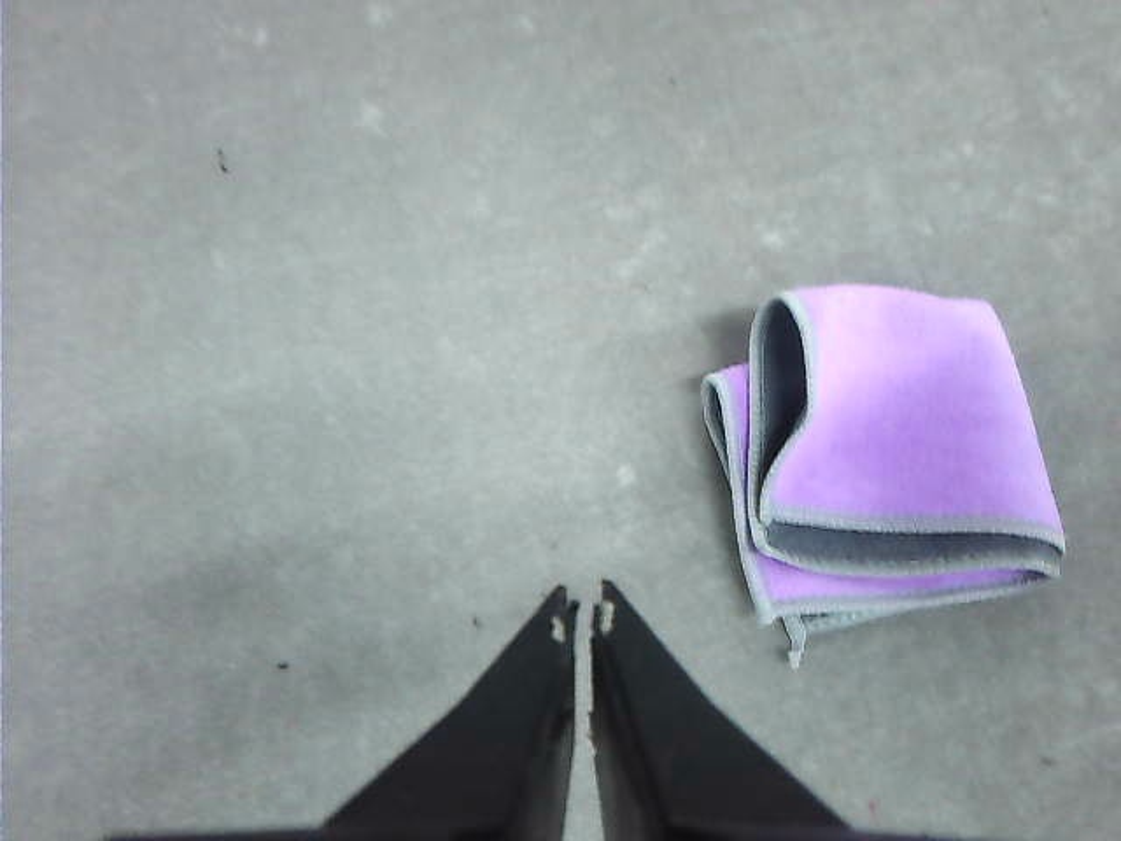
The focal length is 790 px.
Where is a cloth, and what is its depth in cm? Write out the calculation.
Location: (873, 430)
Endpoints: (828, 286), (920, 606)
Apparent size = sqrt((920 - 828)^2 + (606 - 286)^2) = 333 px
Physical size ≈ 13.1 cm
Depth = focal length * physical size / apparent size = 790 * 13.1 / 333 = 31.1 cm
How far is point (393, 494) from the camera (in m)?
0.33
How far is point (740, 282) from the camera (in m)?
0.38
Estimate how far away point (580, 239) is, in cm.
39.1
